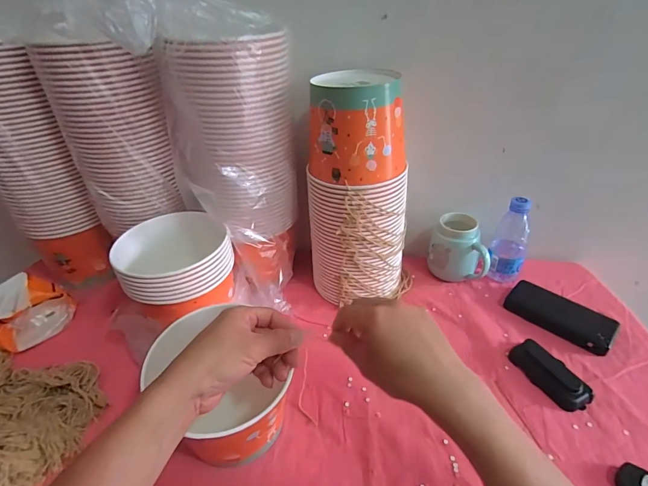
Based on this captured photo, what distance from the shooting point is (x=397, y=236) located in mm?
615

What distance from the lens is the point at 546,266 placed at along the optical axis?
769mm

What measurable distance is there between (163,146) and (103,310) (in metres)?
0.32

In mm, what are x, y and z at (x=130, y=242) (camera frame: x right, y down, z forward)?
(-295, 0, 557)

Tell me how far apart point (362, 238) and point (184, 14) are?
37.4 cm

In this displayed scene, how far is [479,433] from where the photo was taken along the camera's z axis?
11.46 inches

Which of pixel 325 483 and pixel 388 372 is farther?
pixel 325 483

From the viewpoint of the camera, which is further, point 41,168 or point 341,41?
point 341,41

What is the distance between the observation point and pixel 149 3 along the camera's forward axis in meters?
0.39

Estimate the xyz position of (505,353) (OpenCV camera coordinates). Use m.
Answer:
(0.278, 0.169, 0.561)

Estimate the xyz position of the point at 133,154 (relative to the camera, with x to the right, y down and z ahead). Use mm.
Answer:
(-285, -133, 546)

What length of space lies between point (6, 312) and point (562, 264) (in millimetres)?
1042

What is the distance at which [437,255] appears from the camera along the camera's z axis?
69.1 cm

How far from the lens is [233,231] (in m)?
0.55

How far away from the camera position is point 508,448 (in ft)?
0.95

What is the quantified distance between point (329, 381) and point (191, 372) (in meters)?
0.27

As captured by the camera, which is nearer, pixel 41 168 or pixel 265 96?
pixel 265 96

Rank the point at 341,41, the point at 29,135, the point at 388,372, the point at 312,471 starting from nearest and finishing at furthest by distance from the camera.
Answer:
the point at 388,372 < the point at 312,471 < the point at 29,135 < the point at 341,41

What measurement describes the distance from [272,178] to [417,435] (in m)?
0.41

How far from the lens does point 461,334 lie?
0.59 meters

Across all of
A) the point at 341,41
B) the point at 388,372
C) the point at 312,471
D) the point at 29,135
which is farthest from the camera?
the point at 341,41

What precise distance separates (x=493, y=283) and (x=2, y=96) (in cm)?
85.6

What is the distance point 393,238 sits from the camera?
607 mm
